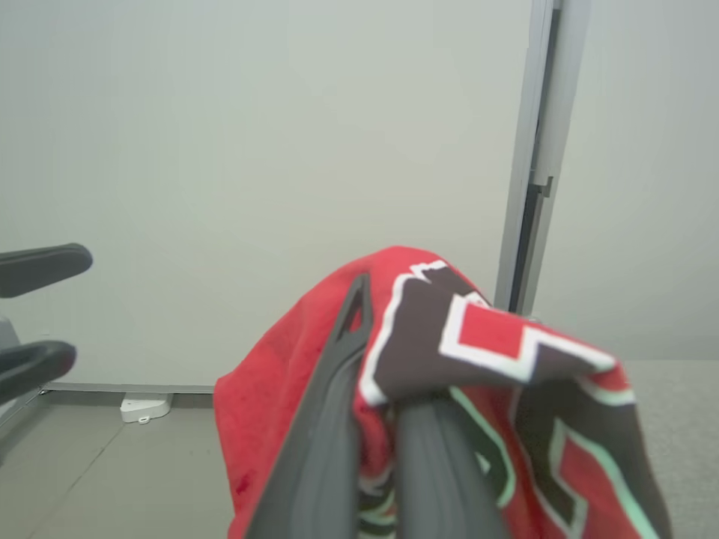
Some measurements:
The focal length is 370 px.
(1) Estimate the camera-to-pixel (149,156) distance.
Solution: 0.595 m
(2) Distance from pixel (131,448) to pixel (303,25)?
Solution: 0.824 m
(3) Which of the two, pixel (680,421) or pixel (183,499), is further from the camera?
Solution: Pixel (183,499)
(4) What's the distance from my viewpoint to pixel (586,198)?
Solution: 0.581 m
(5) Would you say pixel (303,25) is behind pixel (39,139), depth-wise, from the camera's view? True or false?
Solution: False
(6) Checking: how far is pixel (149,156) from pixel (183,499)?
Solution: 0.579 m
